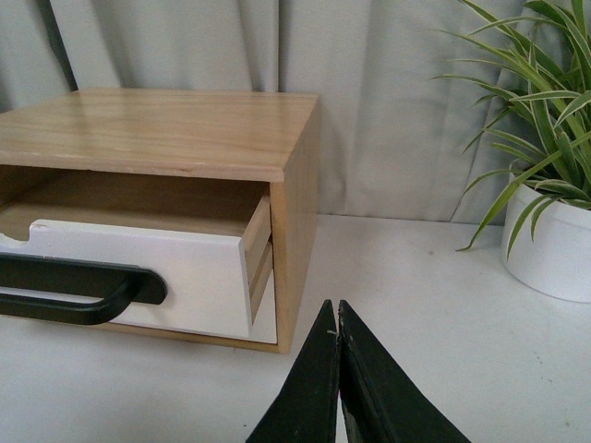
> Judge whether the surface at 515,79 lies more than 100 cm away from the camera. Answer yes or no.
no
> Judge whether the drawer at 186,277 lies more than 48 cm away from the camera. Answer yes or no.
no
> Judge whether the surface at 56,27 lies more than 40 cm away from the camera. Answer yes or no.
yes
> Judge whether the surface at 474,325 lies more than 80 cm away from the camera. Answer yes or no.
no
